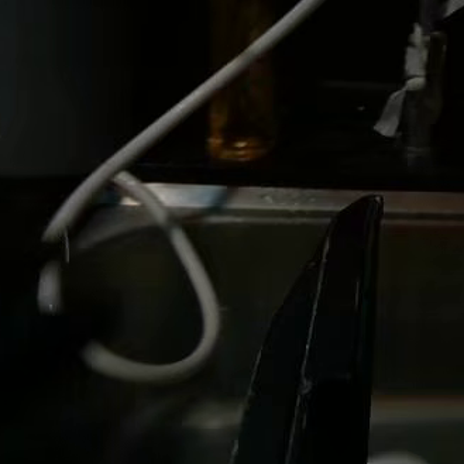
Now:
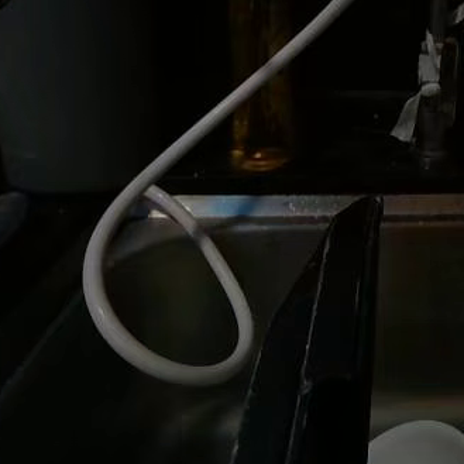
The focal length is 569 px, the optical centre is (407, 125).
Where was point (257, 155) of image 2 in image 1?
[236, 145]
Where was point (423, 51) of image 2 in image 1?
[411, 44]
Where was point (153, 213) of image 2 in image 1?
[122, 201]
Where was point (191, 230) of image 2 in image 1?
[161, 220]
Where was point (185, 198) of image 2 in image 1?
[157, 186]
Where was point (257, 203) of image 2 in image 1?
[233, 194]
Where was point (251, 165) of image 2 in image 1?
[229, 155]
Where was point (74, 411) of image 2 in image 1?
[24, 406]
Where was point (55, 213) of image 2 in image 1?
[18, 198]
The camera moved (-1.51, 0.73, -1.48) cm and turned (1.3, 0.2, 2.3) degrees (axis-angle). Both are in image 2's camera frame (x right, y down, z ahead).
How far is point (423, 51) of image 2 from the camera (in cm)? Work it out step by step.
Same point in image 1: (411, 44)
Lens distortion: small
Without the rotation = (411, 44) rotated by (-1.3, -0.2, -2.3) degrees = (406, 57)
Shift in x = 406 − 423 = -17 px
Pixels from centre = 406 − 407 = -1 px
Depth = (focal length × move right − pixels from centre × move ahead) ÷ shift = (569 × (-1.51) − (-1) × (-1.48)) ÷ (-17) = (-859.19 − 1.48) ÷ (-17) = -860.67 ÷ (-17) = 50.6 cm
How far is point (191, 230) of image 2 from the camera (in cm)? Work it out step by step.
Same point in image 1: (161, 220)
Lens distortion: small
Without the rotation = (161, 220) rotated by (-1.3, -0.2, -2.3) degrees = (162, 243)
Shift in x = 162 − 191 = -29 px
Pixels from centre = 162 − 407 = -245 px
Depth = (focal length × move right − pixels from centre × move ahead) ÷ shift = (569 × (-1.51) − (-245) × (-1.48)) ÷ (-29) = (-859.19 − 362.6) ÷ (-29) = -1221.79 ÷ (-29) = 42.1 cm
